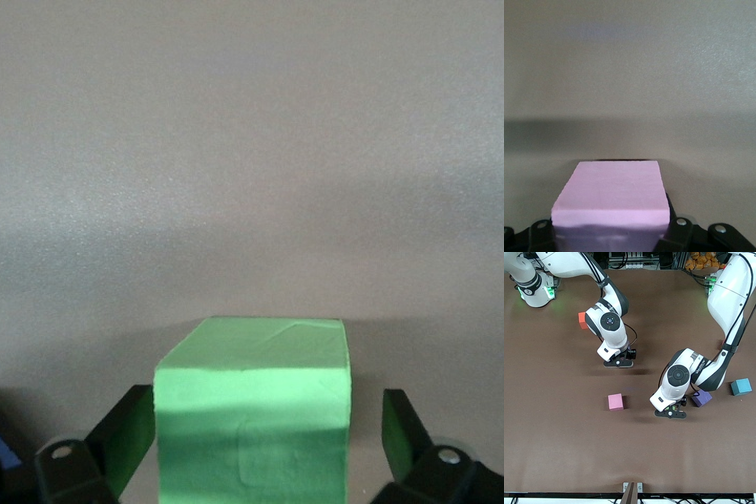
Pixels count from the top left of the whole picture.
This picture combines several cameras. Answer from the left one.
- sideways alignment to the green block at <254, 362> (centimetres; use signs: + is right): -0.2
- up/down move to align with the green block at <254, 362> (tool frame) (centimetres; count up as positive): 3.3
